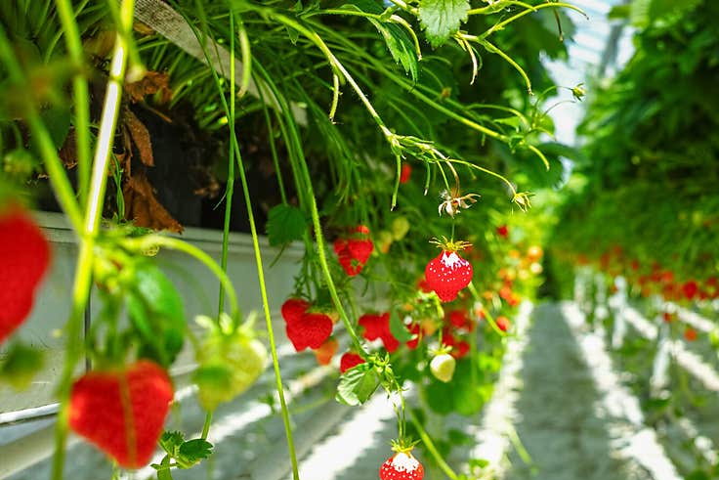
Distance between the ripe red strawberry at x=122, y=411 and the green strawberry at x=227, y=360 please
Answer in millimetres. No need to be exact. 40 millimetres.
how wide the ripe red strawberry at x=122, y=411 is (millimetres)? No need to be exact. 30 millimetres.
What's the end-to-end length of the green strawberry at x=227, y=360 (millimetres)? No need to be exact. 33 millimetres.
the green strawberry at x=227, y=360 broader than 40 millimetres
Write 1 for yes and 0 for no. 0
What depth does the camera see the ripe red strawberry at x=122, y=411 at (millimetres)? No need to be exact. 289 millimetres.
